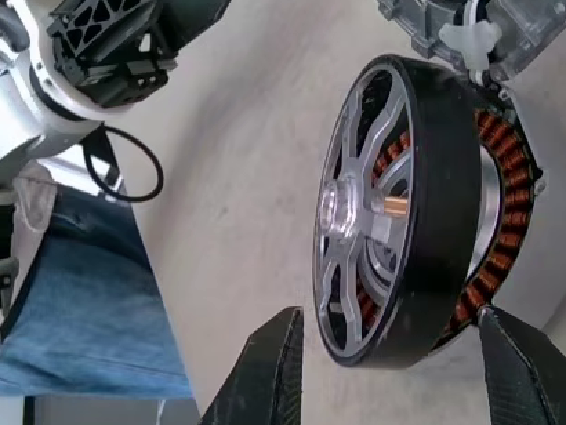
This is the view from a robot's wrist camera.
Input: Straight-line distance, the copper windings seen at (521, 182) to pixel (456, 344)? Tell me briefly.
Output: ~58mm
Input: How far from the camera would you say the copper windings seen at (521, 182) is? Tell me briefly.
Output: Approximately 135mm.
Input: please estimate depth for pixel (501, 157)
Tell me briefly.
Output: Looks like 138mm.
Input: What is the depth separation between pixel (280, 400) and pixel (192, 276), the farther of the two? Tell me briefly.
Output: Just about 308mm.
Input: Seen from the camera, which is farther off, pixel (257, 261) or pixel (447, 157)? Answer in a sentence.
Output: Pixel (257, 261) is farther.
